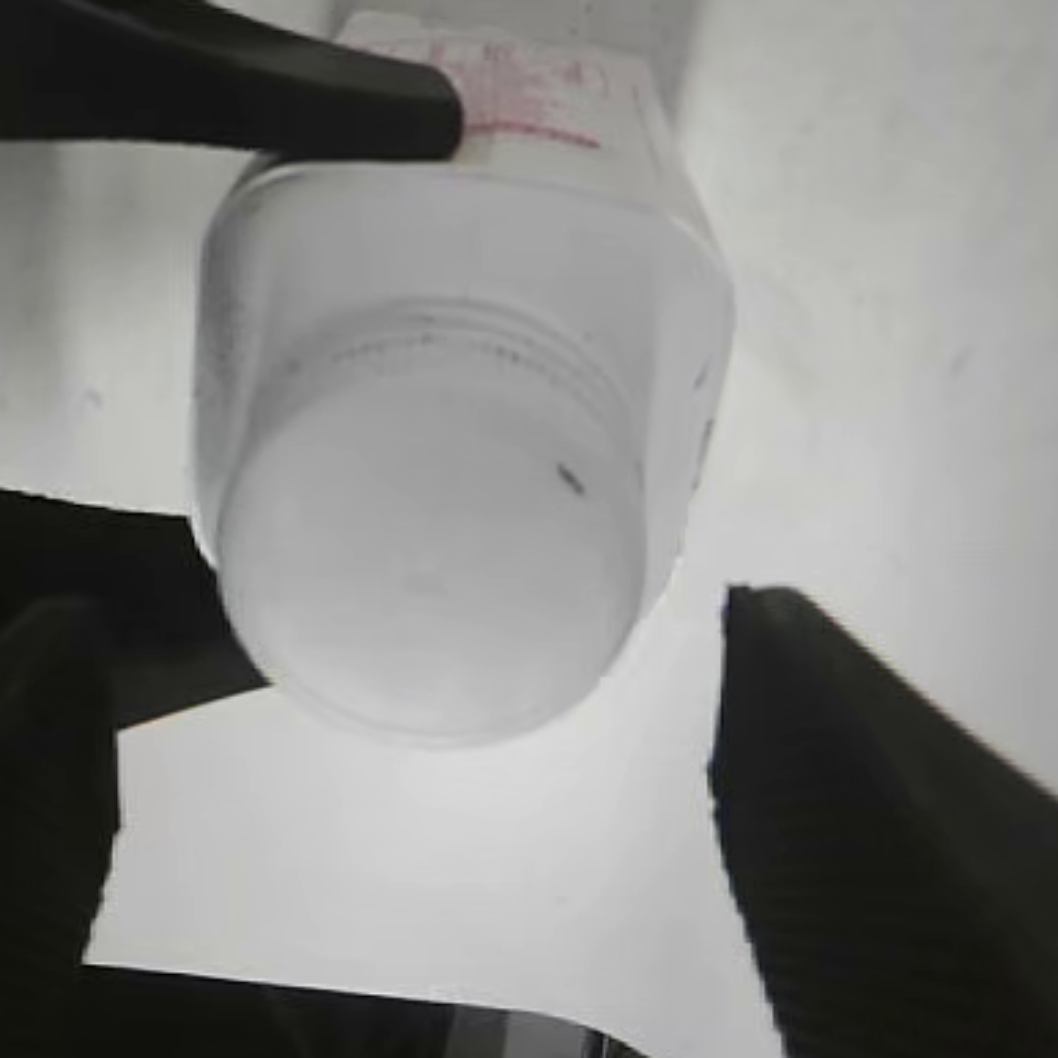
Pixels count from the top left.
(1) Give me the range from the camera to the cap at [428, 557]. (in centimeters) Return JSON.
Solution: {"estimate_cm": 11.9}
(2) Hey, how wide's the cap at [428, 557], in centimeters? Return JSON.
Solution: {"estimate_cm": 3.8}
